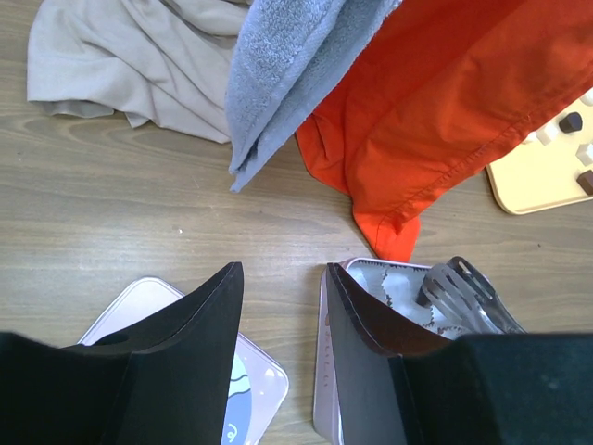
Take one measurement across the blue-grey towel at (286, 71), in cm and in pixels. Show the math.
Real span ≈ 4.8 cm
Edge pixels: (239, 35), (322, 99)
Span in pixels = √((322 − 239)² + (99 − 35)²) = 105 px
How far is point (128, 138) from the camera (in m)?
0.358
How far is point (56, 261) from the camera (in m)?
0.320
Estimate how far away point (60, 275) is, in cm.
31.9
